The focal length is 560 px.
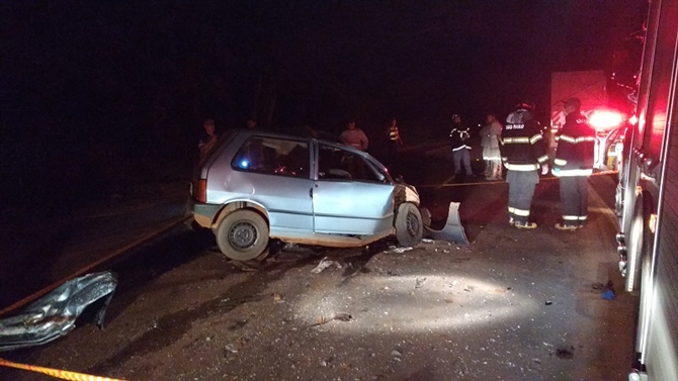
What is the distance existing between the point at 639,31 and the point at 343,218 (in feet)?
14.9

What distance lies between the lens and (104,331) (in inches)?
199

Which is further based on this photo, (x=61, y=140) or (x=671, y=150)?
(x=61, y=140)

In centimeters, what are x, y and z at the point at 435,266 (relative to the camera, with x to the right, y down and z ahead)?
(120, 94, 687)

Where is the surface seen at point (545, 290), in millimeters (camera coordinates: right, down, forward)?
(2231, 1080, 5988)

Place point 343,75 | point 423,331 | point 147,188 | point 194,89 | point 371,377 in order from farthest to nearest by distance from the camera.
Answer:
point 343,75 > point 194,89 > point 147,188 > point 423,331 > point 371,377

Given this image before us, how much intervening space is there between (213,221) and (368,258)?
2.05 meters

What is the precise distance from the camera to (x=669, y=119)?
3.24 m

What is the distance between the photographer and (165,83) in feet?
61.9

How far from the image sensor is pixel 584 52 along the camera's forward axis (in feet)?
122

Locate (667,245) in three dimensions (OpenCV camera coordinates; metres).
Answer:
(1.80, 0.30, 3.04)

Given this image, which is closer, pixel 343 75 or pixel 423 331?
pixel 423 331

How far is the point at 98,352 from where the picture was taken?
4.66m

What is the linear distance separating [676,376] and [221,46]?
20.7 meters

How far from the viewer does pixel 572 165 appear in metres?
8.29

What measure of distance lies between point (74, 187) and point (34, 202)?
3.70 feet

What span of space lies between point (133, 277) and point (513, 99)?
55.4m

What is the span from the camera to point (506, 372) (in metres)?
4.29

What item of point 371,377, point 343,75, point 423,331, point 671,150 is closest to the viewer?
point 671,150

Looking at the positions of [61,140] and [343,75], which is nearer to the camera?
[61,140]

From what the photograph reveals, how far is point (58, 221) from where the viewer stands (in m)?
10.2

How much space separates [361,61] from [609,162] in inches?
1036

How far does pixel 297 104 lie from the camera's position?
29562 millimetres
